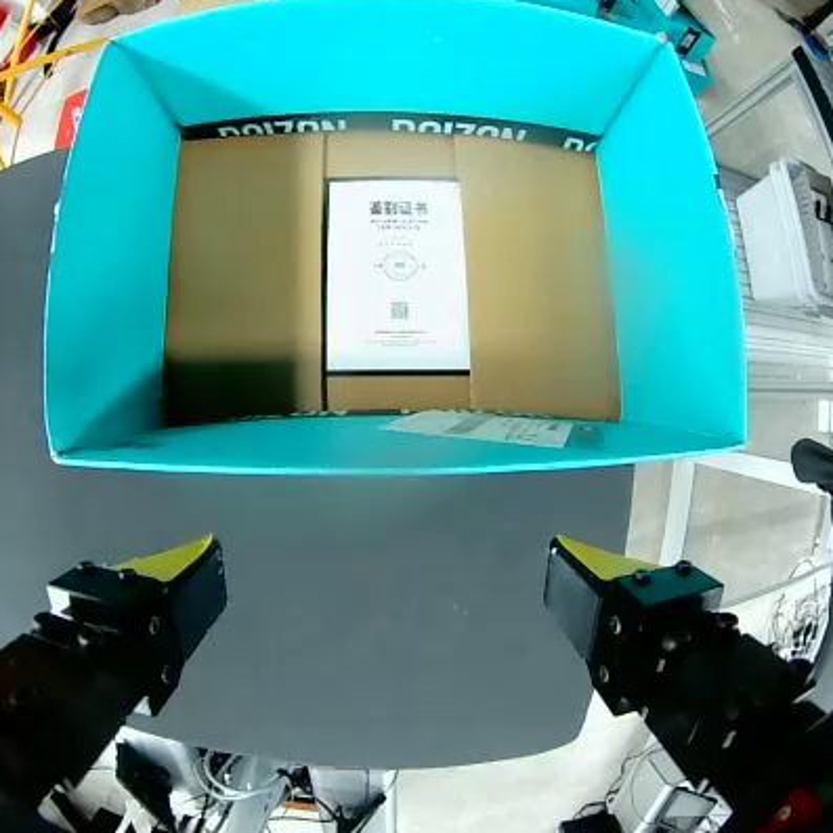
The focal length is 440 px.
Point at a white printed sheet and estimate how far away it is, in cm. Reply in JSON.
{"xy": [399, 271], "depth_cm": 34.8}
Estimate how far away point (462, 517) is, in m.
0.351
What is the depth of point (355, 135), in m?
0.344
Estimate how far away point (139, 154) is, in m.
0.264
